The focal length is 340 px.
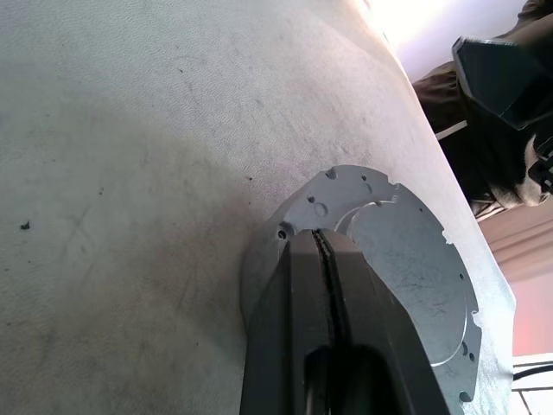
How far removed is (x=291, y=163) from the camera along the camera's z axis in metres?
0.180

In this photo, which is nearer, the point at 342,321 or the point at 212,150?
the point at 342,321

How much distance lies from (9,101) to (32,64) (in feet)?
0.053

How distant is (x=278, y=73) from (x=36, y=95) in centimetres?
14.4

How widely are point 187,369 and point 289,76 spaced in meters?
0.183

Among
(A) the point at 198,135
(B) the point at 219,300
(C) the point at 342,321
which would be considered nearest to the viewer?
(C) the point at 342,321

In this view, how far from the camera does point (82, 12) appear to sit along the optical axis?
0.391ft

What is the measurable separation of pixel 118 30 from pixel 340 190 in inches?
4.15

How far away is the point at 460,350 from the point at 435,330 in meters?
0.013

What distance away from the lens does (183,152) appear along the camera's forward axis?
0.420 feet

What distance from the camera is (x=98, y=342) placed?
0.083m

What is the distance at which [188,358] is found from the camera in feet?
0.322

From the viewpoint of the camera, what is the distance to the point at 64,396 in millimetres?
74

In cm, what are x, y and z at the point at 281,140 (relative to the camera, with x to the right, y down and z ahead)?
(0.2, -3.7, 18.1)

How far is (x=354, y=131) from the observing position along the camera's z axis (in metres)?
0.265

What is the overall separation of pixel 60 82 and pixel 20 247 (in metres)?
0.054

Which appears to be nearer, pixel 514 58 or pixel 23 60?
pixel 23 60

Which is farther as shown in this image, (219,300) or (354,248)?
(219,300)

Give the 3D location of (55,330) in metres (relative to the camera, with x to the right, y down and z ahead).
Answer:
(-0.052, 0.028, 0.078)

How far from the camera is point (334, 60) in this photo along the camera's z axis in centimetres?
29.8

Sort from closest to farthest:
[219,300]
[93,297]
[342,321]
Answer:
1. [342,321]
2. [93,297]
3. [219,300]

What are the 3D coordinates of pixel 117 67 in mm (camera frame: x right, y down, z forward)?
(-58, -52, 121)

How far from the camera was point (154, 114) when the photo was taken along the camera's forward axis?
0.410ft
